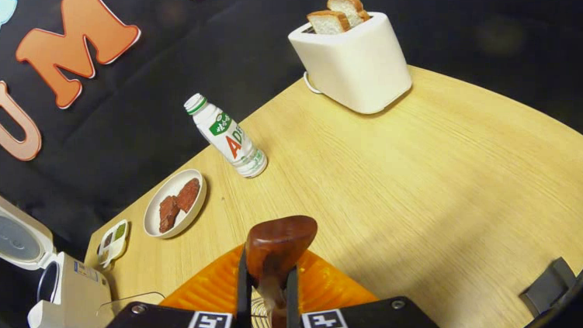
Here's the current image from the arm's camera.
So how far away from us is the wooden spoon at <279, 244> in this picture in cm? Answer in a sentence.
Answer:
The camera is separated from the wooden spoon at <279, 244> by 10.0 cm.
Estimate depth: the small two-part dish at <112, 242>. (Unit: cm) Answer in a sentence.
Answer:
Looking through the camera, the small two-part dish at <112, 242> is about 57.3 cm away.
Is the white toaster at <352, 57> less than 80 cm out from the lens?
Answer:
yep
